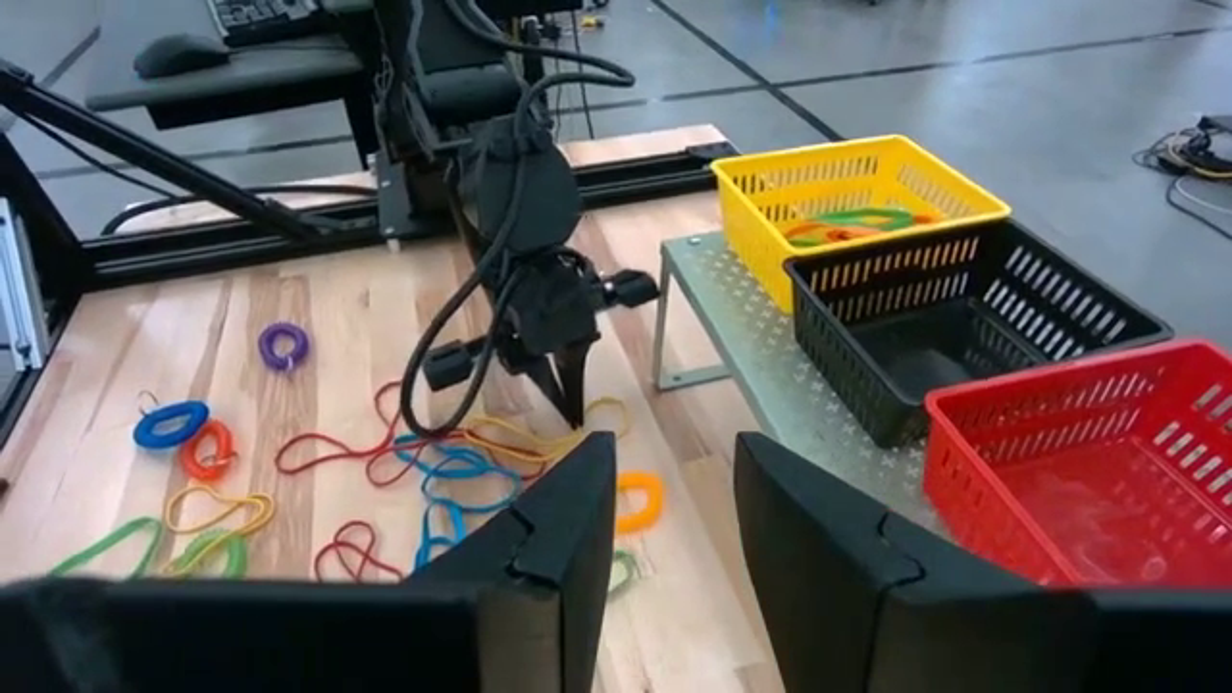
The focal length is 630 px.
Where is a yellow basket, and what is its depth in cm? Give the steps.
Position in the image: (784, 185)
Endpoints: (731, 246), (934, 157)
Apparent size = √((934 - 731)² + (246 - 157)²) = 222 px
True size ≈ 15.4 cm
Depth = focal length × true size / apparent size = 630 × 15.4 / 222 = 43.7 cm
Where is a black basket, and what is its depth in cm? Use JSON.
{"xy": [944, 308], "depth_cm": 39.2}
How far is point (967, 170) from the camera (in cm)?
267.2
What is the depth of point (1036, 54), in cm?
370.6
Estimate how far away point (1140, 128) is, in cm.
294.7
